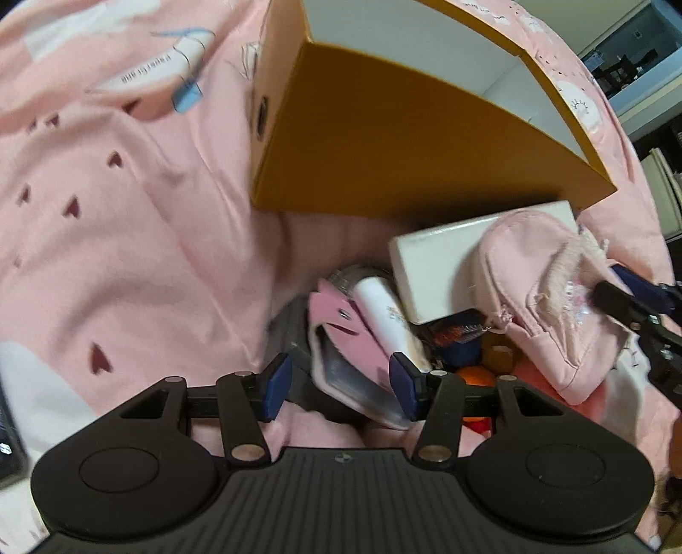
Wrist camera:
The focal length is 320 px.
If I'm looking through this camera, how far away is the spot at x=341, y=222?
230 mm

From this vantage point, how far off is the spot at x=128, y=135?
144 mm

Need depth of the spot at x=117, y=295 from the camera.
122 mm

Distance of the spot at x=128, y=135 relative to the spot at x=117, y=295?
100 mm

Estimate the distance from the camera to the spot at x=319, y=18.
232 mm

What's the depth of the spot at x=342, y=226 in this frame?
233 mm

